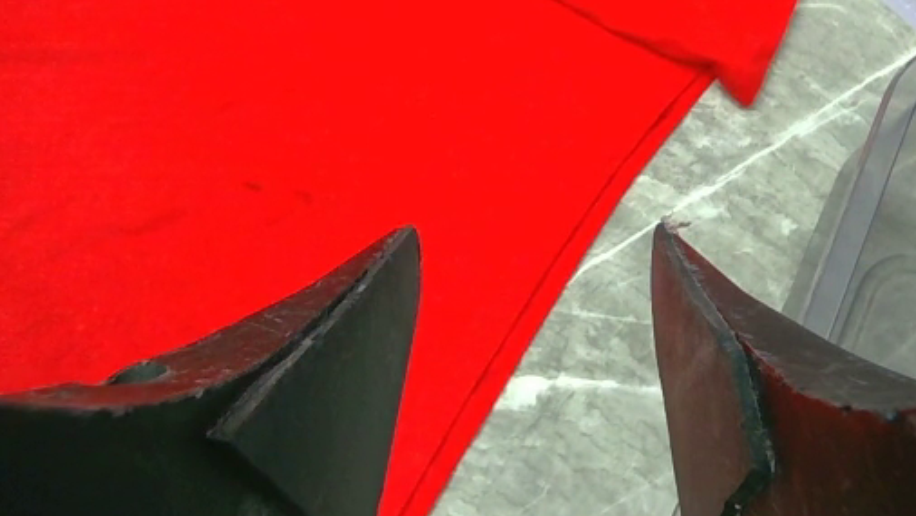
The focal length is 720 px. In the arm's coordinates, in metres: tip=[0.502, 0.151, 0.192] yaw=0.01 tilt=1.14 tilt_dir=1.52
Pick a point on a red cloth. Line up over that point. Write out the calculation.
Red cloth: at (339, 13)
Spot straight below the gripper: (498, 299)
Gap right in the picture: about -0.079 m
Gap up in the picture: about 0.133 m
Picture right, in the arm's axes = (cos(yaw), sin(yaw)) = (cos(0.01), sin(0.01)) = (1.000, 0.010)
Picture up, in the arm's axes = (-sin(yaw), cos(yaw)) = (-0.010, 1.000)
Move = gap right * picture right + gap up * picture up = -0.079 * (1.000, 0.010) + 0.133 * (-0.010, 1.000) = (-0.080, 0.132) m
New position = tip + move = (0.502, 0.151) + (-0.080, 0.132) = (0.422, 0.283) m
Distance to move = sqrt((-0.080)^2 + 0.132^2) = 0.154 m
Lined up before the move (within 0.02 m)? 0.154 >= 0.02, so no
